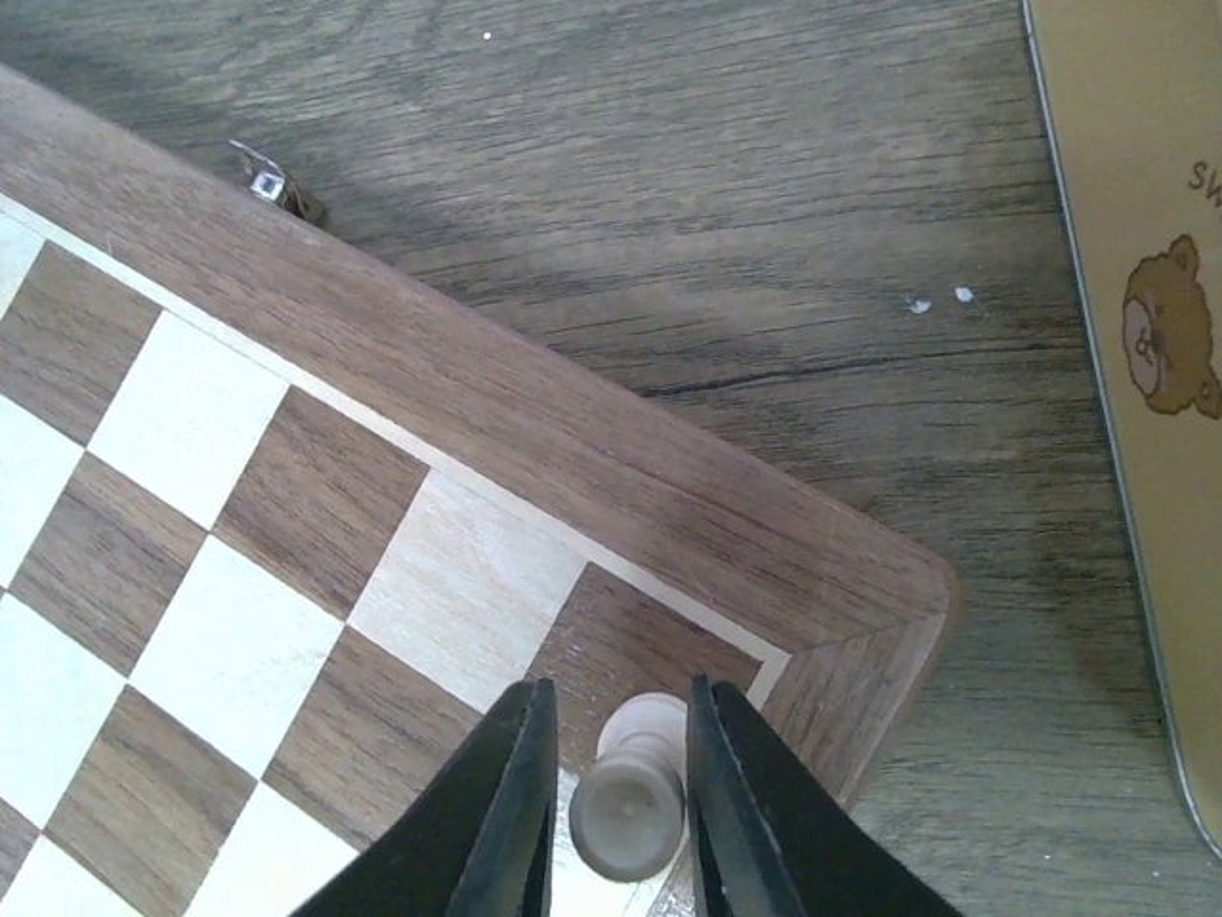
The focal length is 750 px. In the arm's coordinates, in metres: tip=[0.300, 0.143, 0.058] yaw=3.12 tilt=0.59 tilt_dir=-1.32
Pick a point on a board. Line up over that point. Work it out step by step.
Board: at (312, 507)
Going straight down, the gripper lands at: (619, 727)
Gap right in the picture ≈ -0.057 m
Gap up in the picture ≈ 0.030 m
Picture right, in the arm's axes = (cos(yaw), sin(yaw)) = (cos(3.12), sin(3.12)) = (-1.000, 0.022)
Picture up, in the arm's axes = (-sin(yaw), cos(yaw)) = (-0.022, -1.000)
Move = gap right * picture right + gap up * picture up = -0.057 * (-1.000, 0.022) + 0.030 * (-0.022, -1.000) = (0.056, -0.031) m
New position = tip + move = (0.300, 0.143) + (0.056, -0.031) = (0.356, 0.112) m
Distance to move = sqrt(0.056^2 + (-0.031)^2) = 0.064 m
Already lined up (within 0.02 m)? 0.064 >= 0.02, so no
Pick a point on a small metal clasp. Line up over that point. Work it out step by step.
Small metal clasp: at (273, 182)
Going straight down, the gripper lands at: (619, 727)
Gap right in the picture ≈ -0.075 m
Gap up in the picture ≈ 0.094 m
Picture right, in the arm's axes = (cos(yaw), sin(yaw)) = (cos(3.12), sin(3.12)) = (-1.000, 0.022)
Picture up, in the arm's axes = (-sin(yaw), cos(yaw)) = (-0.022, -1.000)
Move = gap right * picture right + gap up * picture up = -0.075 * (-1.000, 0.022) + 0.094 * (-0.022, -1.000) = (0.073, -0.096) m
New position = tip + move = (0.300, 0.143) + (0.073, -0.096) = (0.373, 0.047) m
Distance to move = sqrt(0.073^2 + (-0.096)^2) = 0.121 m
Already lined up (within 0.02 m)? 0.121 >= 0.02, so no
